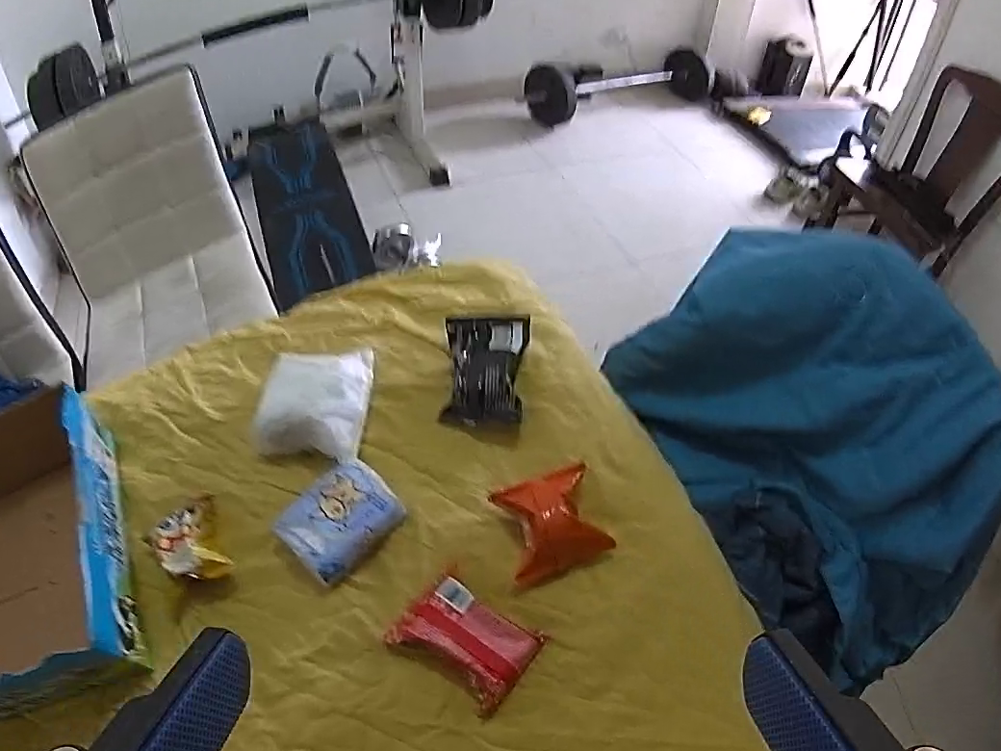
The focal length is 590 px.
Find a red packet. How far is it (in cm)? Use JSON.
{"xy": [466, 642], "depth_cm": 41.5}
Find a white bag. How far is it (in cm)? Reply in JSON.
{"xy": [315, 402], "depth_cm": 48.6}
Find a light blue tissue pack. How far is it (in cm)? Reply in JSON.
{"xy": [339, 528], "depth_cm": 45.4}
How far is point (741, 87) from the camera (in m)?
2.190
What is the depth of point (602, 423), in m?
0.525
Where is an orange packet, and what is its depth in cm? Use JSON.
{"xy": [550, 532], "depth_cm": 44.5}
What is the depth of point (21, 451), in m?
0.444
